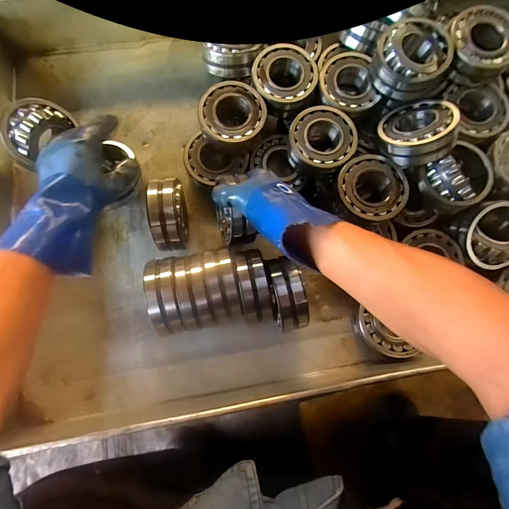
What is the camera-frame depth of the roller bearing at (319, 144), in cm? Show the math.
Opposite edges: (288, 140), (358, 140)
Actual span across the view ≈ 12.4 cm
Span in the image = 358 - 288 = 70 px
Focal length ≈ 290 px
Depth = focal length · actual span / span in the image = 290 · 12.4 / 70 = 51.4 cm
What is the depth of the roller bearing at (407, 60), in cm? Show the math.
Opposite edges: (411, 18), (411, 100)
Actual span across the view ≈ 14.0 cm
Span in the image = 100 - 18 = 82 px
Depth = focal length · actual span / span in the image = 290 · 14.0 / 82 = 49.5 cm
